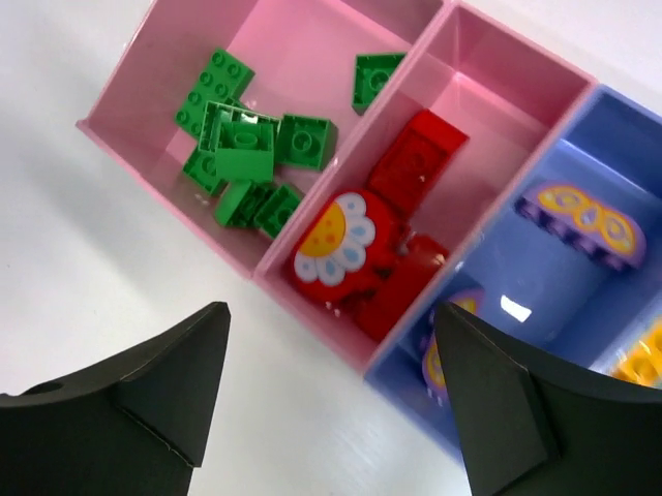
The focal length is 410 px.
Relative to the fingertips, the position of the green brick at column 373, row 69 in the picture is higher.
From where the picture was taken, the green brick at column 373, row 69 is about 24.5 centimeters away.
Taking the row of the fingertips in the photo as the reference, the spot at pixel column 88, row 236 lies above it.
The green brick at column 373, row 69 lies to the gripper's right.
